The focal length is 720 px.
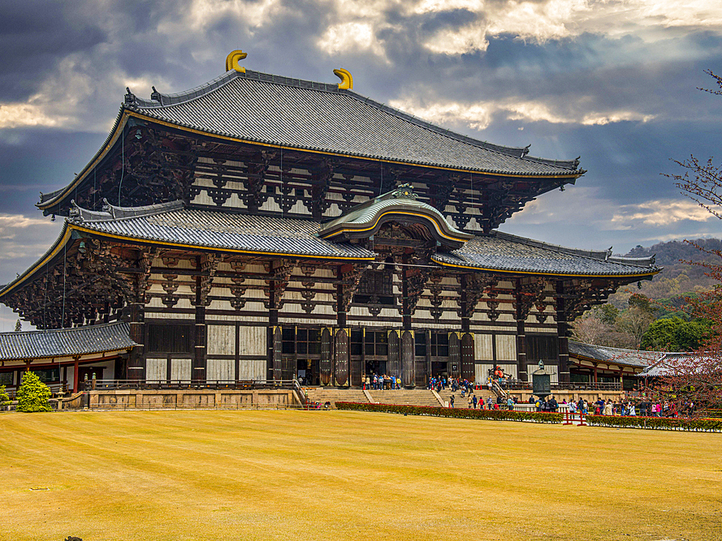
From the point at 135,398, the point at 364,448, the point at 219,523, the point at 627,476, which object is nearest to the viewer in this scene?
the point at 219,523

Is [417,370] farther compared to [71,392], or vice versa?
[417,370]

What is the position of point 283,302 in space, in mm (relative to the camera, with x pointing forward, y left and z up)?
(40358, 4309, -1766)

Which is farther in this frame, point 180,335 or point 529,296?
point 529,296

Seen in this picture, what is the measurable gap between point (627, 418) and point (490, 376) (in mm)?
17630

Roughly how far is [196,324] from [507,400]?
57.0 ft

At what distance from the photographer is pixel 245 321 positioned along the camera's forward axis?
128 ft

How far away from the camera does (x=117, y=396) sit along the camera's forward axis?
33120mm

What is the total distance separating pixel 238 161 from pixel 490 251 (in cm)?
1673

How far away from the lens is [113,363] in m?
37.9

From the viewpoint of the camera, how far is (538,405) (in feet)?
115

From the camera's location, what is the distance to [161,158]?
39436 mm

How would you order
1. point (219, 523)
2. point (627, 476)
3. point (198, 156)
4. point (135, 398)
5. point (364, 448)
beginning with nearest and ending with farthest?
point (219, 523), point (627, 476), point (364, 448), point (135, 398), point (198, 156)

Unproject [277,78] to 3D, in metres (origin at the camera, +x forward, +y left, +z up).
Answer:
(51.84, 6.00, 13.81)

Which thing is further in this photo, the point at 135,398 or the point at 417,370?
the point at 417,370

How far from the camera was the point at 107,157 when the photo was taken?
42638mm

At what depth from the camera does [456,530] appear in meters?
8.63

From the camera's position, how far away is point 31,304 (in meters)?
52.5

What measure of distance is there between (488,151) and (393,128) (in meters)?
7.00

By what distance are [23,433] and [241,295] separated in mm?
18768

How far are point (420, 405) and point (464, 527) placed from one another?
89.9 feet

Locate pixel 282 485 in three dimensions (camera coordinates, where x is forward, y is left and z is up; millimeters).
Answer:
(11697, 1275, -3482)

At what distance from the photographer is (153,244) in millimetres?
34354
